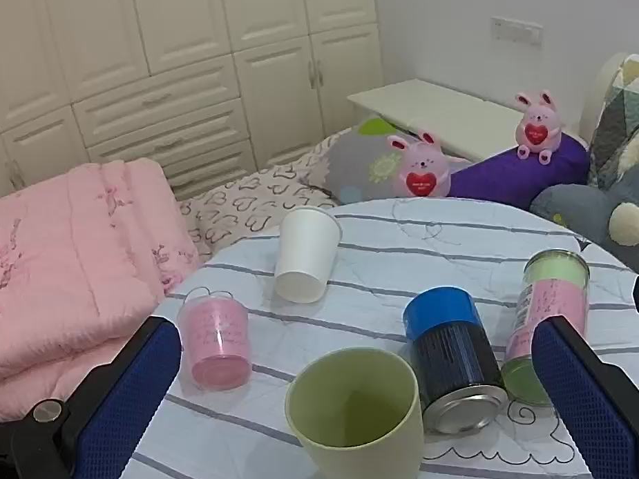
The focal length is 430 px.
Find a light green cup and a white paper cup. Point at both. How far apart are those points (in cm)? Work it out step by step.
Light green cup: pixel (353, 405), depth ~ 26.9 cm
White paper cup: pixel (311, 233), depth ~ 44.3 cm
Offset across the image ~ 11.4 cm
Depth offset = 44.3 - 26.9 = 17.4 cm
Distance = sqrt(offset across the image**2 + depth offset**2) = sqrt(11.4**2 + 17.4**2) = 20.8 cm
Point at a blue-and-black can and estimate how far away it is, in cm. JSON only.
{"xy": [456, 368], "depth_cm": 27.6}
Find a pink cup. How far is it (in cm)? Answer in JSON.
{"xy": [211, 321], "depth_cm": 34.4}
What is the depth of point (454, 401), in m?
0.261
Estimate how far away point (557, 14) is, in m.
1.165
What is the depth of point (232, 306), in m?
0.367
